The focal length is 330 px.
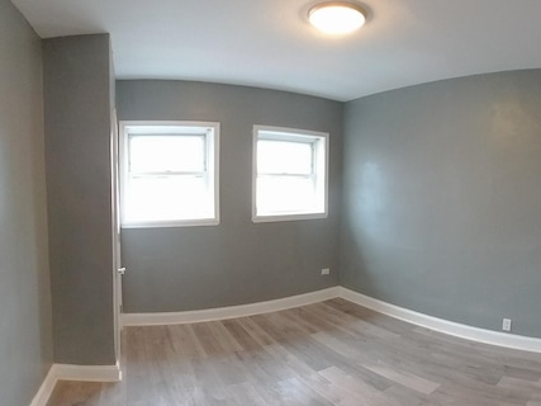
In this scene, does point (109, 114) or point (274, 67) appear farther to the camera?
point (274, 67)

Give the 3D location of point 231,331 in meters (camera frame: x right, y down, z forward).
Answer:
(-0.38, 1.25, 3.19)

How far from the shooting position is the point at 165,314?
335cm

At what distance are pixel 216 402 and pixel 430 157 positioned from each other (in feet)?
9.50

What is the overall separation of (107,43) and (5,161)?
39.8 inches

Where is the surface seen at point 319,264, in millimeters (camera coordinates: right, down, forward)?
(628, 772, 4057)

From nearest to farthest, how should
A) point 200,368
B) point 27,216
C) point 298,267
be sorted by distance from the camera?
point 27,216
point 200,368
point 298,267

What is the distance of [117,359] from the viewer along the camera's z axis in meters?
2.41

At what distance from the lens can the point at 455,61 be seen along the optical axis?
2594 mm

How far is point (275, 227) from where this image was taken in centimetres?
375

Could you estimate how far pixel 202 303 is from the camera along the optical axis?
3453 millimetres

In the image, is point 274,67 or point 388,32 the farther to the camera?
point 274,67

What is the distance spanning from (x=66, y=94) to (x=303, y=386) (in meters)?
2.57

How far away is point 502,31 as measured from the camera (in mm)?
2024

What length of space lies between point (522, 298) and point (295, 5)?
9.87 feet

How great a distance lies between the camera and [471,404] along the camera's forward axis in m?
2.05

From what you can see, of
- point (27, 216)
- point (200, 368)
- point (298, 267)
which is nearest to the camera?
point (27, 216)

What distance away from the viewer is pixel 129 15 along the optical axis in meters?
2.00

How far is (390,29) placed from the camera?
209 centimetres

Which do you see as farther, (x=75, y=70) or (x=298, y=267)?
(x=298, y=267)

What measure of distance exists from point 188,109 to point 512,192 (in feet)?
10.3

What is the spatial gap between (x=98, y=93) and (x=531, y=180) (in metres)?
3.50

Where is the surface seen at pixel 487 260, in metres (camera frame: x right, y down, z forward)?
(2.02, 0.54, 2.93)
